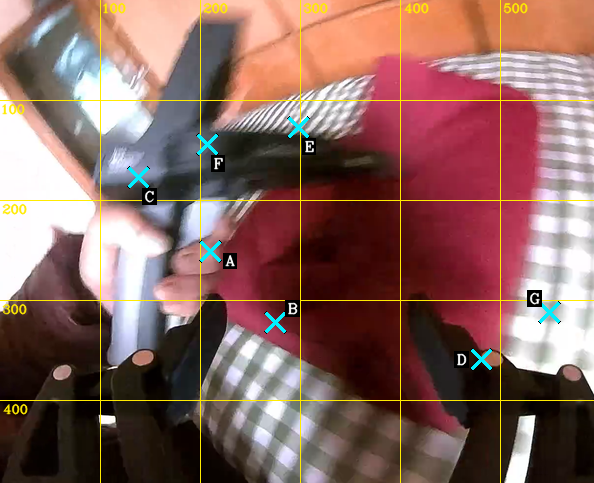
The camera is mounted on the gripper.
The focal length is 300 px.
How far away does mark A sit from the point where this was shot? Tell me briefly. 16.3 centimetres.
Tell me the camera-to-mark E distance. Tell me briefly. The depth is 51.1 centimetres.
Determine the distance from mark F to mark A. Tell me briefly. Around 6.3 centimetres, point to point.
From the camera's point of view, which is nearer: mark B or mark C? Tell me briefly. Mark C is nearer.
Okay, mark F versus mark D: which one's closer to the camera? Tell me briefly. Mark D.
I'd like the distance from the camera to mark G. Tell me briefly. 12.6 centimetres from the camera.
